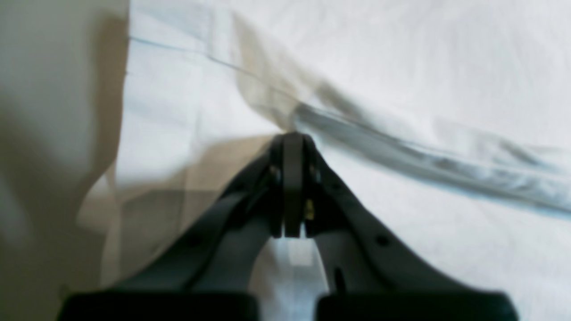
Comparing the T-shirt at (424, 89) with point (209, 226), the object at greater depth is the T-shirt at (424, 89).
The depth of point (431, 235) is 131 mm.
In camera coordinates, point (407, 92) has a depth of 142 mm.
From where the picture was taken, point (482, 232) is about 131 mm away.
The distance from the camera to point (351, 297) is 40 mm.
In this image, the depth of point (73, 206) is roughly 135 mm.
